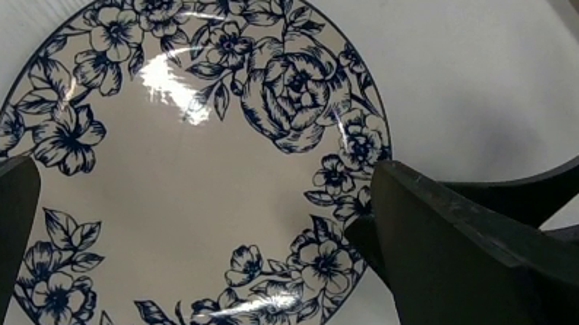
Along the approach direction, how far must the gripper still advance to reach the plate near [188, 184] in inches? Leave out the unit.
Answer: 3
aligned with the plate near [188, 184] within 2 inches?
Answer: no
